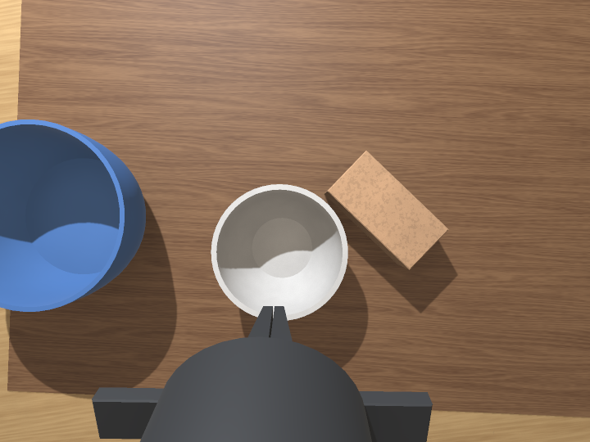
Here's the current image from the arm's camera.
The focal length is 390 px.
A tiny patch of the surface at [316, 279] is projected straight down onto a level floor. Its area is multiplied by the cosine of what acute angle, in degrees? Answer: Approximately 60 deg.
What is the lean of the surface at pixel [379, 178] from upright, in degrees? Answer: Approximately 90 deg.
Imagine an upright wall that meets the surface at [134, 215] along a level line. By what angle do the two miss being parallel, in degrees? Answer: Approximately 3 deg.
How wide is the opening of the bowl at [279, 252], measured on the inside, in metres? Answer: Approximately 0.106 m.
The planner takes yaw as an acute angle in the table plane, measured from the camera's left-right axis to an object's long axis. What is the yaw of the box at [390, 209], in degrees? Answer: Approximately 44 deg.
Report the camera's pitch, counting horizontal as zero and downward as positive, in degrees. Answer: Approximately 89 deg.
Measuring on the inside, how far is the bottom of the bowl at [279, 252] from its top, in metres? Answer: Approximately 0.053 m.
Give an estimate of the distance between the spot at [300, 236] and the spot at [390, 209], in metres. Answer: Approximately 0.091 m.
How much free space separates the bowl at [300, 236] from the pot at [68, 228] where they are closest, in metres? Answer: Approximately 0.065 m.
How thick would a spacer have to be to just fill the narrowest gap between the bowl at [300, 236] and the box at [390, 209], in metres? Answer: Approximately 0.011 m.
